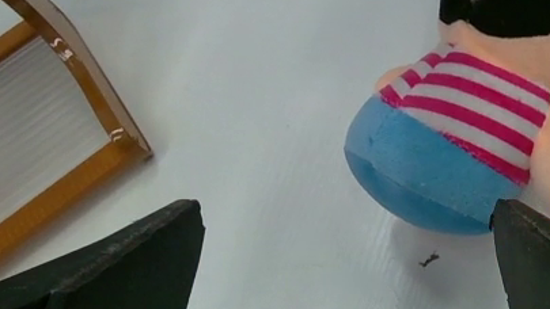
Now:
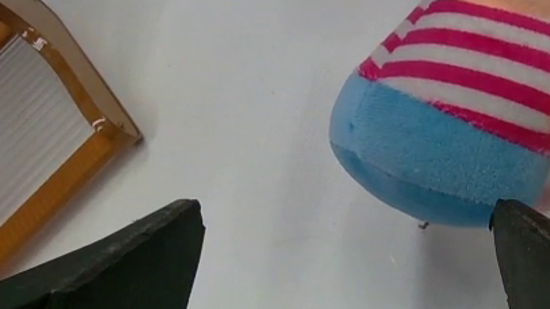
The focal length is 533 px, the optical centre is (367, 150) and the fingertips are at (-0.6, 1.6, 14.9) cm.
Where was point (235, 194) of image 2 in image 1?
[240, 218]
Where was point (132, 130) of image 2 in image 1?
[144, 145]
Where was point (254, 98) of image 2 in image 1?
[268, 128]
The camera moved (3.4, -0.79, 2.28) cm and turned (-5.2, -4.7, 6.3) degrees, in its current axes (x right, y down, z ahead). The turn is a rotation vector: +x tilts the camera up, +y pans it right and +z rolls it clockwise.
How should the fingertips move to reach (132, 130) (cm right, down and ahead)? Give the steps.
Same point in image 1: (144, 145)
Lens distortion: small
Without the rotation = (144, 145) rotated by (5.2, 4.7, -6.3) degrees = (191, 119)
Disparity in x = 191 - 132 = 59 px
Pixels from centre = 191 - 367 = -176 px
Depth = (focal length * move right - pixels from centre * move ahead) / disparity = (533 * 3.4 - (-176) * 2.28) / 59 = (1812.2 - (-401.28)) / 59 = 2213.48 / 59 = 37.5 cm
Right of the camera: about -16.7 cm
Down from the camera: about -1.4 cm
From the fingertips = (right, down, depth) - fingertips = (-16.7, -1.4, 37.5) - (-0.6, 1.6, 14.9) = (-16.1, -3.0, 22.6) cm
Would the fingertips close on that exact spot? no
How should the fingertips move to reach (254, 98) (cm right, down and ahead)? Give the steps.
Same point in image 1: (268, 128)
Lens distortion: small
Without the rotation = (268, 128) rotated by (5.2, 4.7, -6.3) degrees = (308, 88)
Disparity in x = 308 - 254 = 54 px
Pixels from centre = 308 - 367 = -59 px
Depth = (focal length * move right - pixels from centre * move ahead) / disparity = (533 * 3.4 - (-59) * 2.28) / 54 = (1812.2 - (-134.52)) / 54 = 1946.72 / 54 = 36.1 cm
Right of the camera = (x - centre x) * depth / focal length = (254 - 367) * 36.1 / 533 = -7.7 cm
Down from the camera = (y - centre y) * depth / focal length = (98 - 150) * 36.1 / 533 = -3.5 cm
From the fingertips = (right, down, depth) - fingertips = (-7.7, -3.5, 36.1) - (-0.6, 1.6, 14.9) = (-7.1, -5.1, 21.2) cm
Would the fingertips close on that exact spot? no
